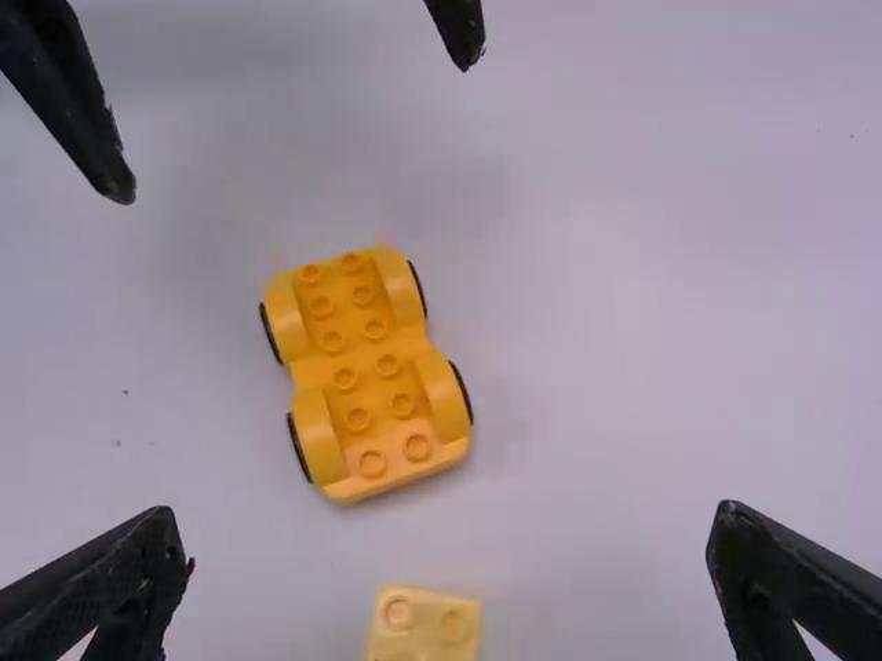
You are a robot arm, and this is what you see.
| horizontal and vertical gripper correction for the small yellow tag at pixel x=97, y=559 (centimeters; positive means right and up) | not in view |
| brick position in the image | x=425, y=627 |
